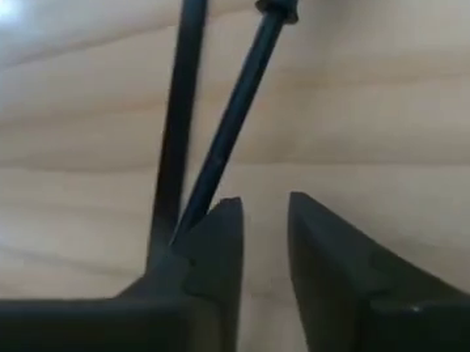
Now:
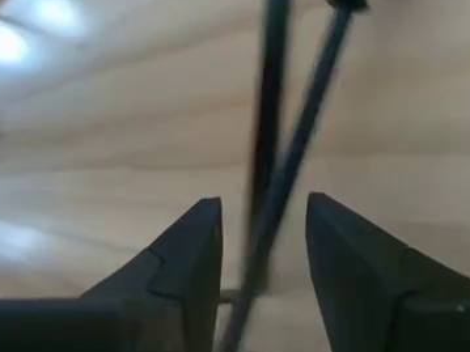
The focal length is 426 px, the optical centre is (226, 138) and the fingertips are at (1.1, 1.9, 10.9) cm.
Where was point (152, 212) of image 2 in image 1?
[58, 216]
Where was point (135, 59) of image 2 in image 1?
[52, 53]
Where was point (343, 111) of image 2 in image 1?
[259, 120]
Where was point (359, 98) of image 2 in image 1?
[274, 108]
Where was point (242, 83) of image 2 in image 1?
[158, 85]
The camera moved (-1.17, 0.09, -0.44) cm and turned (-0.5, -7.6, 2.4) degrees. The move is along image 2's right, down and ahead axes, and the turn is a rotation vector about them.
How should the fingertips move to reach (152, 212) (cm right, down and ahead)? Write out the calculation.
In image 1: (58, 216)
Lens distortion: small
Without the rotation = (58, 216) rotated by (0.5, 7.6, -2.4) degrees = (124, 215)
Parallax in x = 124 - 152 = -28 px
Pixels from centre = 124 - 226 = -102 px
Depth = (focal length * move right - pixels from centre * move ahead) / parallax = (426 * (-1.17) - (-102) * (-0.44)) / (-28) = (-498.42 - 44.88) / (-28) = -543.3 / (-28) = 19.4 cm
Right of the camera = (x - centre x) * depth / focal length = (152 - 226) * 19.4 / 426 = -3.4 cm
Down from the camera = (y - centre y) * depth / focal length = (212 - 138) * 19.4 / 426 = 3.4 cm
From the fingertips = (right, down, depth) - fingertips = (-3.4, 3.4, 19.4) - (1.1, 1.9, 10.9) = (-4.5, 1.5, 8.5) cm
Is that point where the fingertips would close? no
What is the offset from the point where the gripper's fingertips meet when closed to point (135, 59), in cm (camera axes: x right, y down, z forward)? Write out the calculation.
In image 1: (52, 53)
Lens distortion: small
Without the rotation = (52, 53) rotated by (0.5, 7.6, -2.4) degrees = (111, 59)
Parallax in x = 111 - 135 = -24 px
Pixels from centre = 111 - 226 = -115 px
Depth = (focal length * move right - pixels from centre * move ahead) / parallax = (426 * (-1.17) - (-115) * (-0.44)) / (-24) = (-498.42 - 50.6) / (-24) = -549.02 / (-24) = 22.9 cm
Right of the camera = (x - centre x) * depth / focal length = (135 - 226) * 22.9 / 426 = -4.9 cm
Down from the camera = (y - centre y) * depth / focal length = (59 - 138) * 22.9 / 426 = -4.2 cm
From the fingertips = (right, down, depth) - fingertips = (-4.9, -4.2, 22.9) - (1.1, 1.9, 10.9) = (-6.0, -6.1, 12.0) cm
Is that point where the fingertips would close? no
